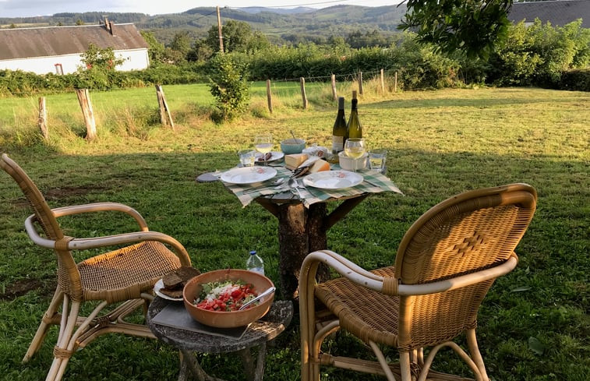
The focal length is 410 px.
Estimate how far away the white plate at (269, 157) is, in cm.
262.0
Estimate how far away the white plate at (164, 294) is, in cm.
178.4
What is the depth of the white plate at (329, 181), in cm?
212.9
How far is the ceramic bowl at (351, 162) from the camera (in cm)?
233.4
